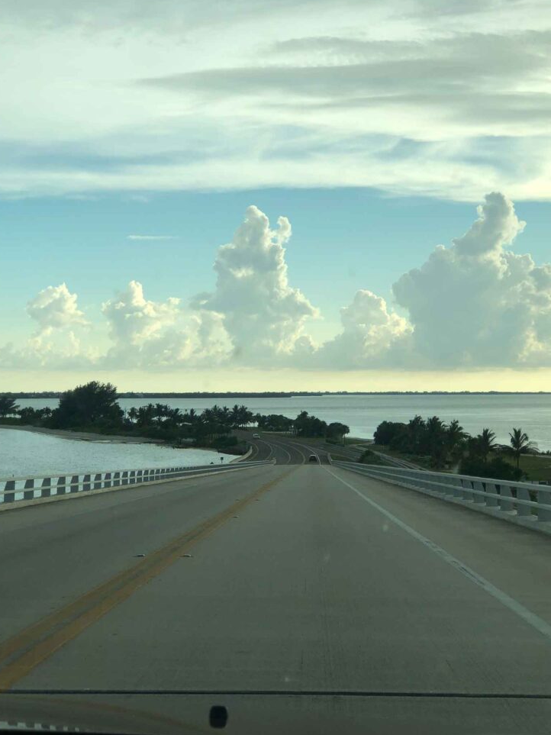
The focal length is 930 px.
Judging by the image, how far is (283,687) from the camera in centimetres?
665

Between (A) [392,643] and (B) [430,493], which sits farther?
(B) [430,493]

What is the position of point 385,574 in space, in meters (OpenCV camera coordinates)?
(1.42, 2.66, 12.03)

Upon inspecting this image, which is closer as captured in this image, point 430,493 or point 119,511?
point 119,511

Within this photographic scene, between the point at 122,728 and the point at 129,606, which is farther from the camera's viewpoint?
the point at 129,606

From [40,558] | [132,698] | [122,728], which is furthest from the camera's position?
[40,558]

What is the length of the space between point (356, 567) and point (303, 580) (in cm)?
139

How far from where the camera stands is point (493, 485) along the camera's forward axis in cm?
2387

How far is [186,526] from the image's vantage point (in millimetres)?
18661

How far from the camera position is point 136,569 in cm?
1224

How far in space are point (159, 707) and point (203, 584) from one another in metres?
5.24

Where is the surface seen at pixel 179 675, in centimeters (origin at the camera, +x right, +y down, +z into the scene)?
(-71, 229, 695)

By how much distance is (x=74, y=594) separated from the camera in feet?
33.9

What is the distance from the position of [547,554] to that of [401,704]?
8.75m

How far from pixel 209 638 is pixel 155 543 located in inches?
292

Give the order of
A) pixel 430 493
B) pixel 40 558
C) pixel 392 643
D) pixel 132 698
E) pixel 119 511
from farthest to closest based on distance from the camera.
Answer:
pixel 430 493
pixel 119 511
pixel 40 558
pixel 392 643
pixel 132 698

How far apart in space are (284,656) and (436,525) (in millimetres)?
12145

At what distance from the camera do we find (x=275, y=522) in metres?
19.7

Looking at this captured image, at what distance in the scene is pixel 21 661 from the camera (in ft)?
24.1

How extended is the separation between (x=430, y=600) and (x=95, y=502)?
18.2 meters

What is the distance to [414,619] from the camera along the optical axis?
29.8ft

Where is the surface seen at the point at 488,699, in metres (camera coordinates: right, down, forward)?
(1.45, 2.25, 6.36)

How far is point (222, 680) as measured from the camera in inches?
269
